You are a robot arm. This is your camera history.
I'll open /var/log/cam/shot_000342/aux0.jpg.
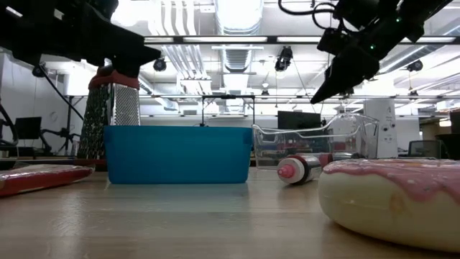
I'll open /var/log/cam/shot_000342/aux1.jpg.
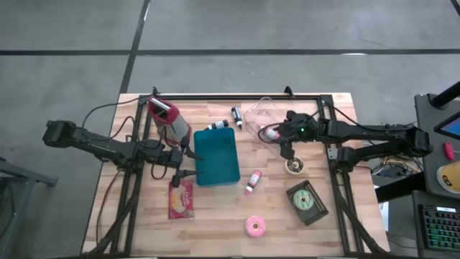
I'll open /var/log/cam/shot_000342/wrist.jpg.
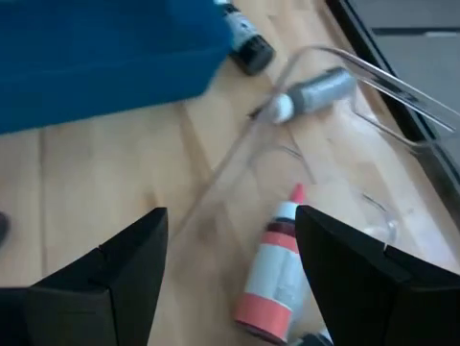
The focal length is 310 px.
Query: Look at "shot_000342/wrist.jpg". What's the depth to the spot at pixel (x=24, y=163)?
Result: Approximately 23.9 cm.
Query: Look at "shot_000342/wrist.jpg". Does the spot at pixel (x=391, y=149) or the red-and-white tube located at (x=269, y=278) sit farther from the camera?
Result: The spot at pixel (x=391, y=149).
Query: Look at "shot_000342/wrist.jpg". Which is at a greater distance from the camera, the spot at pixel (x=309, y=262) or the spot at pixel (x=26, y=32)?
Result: The spot at pixel (x=26, y=32).
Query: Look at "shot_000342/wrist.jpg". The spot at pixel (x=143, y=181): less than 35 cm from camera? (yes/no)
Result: Yes.
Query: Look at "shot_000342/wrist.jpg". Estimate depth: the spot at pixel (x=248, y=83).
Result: Approximately 33.4 cm.
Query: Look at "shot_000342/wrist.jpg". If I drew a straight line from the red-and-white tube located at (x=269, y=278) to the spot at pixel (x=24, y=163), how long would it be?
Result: Approximately 20.8 cm.
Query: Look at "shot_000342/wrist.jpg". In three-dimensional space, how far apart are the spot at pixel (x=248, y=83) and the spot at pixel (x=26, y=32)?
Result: Approximately 23.1 cm.
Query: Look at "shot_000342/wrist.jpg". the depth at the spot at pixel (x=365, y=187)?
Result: Approximately 30.6 cm.
